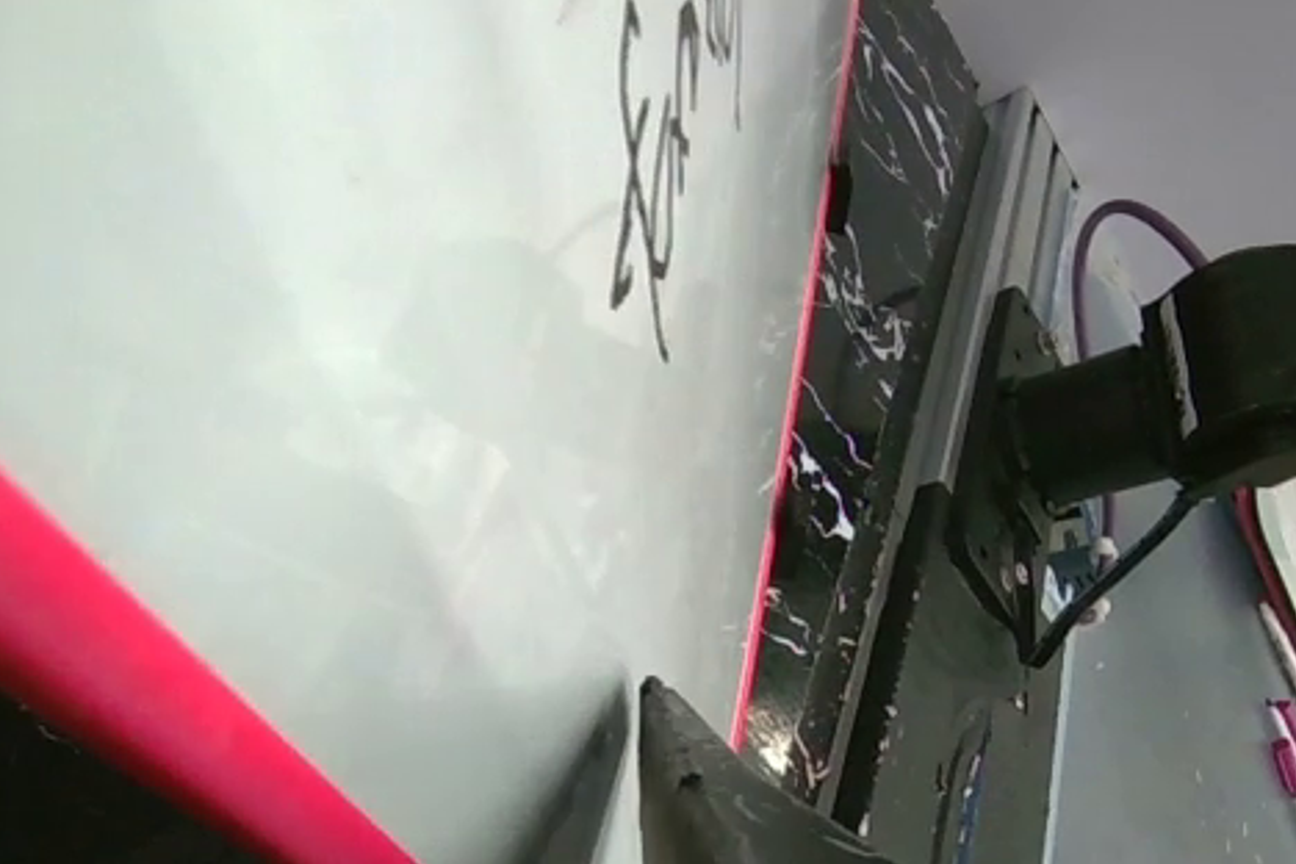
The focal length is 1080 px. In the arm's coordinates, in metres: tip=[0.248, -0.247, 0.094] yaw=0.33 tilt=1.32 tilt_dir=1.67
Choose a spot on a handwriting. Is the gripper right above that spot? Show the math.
Handwriting: pixel (707, 23)
Going straight down, the gripper lands at: (516, 715)
Offset right in the image ≈ -0.001 m
Offset up in the image ≈ 0.095 m
Image right, in the arm's axes = (cos(yaw), sin(yaw)) = (cos(0.33), sin(0.33)) = (0.946, 0.324)
Image up, in the arm's axes = (-sin(yaw), cos(yaw)) = (-0.324, 0.946)
Move = offset right × image right + offset up × image up = -0.001 × (0.946, 0.324) + 0.095 × (-0.324, 0.946) = (-0.032, 0.090) m
Target = tip + move = (0.248, -0.247) + (-0.032, 0.090) = (0.216, -0.157) m
Distance to move = √((-0.032)² + 0.090²) = 0.096 m
Lined up (within 0.02 m)? 0.096 ≥ 0.02, so no
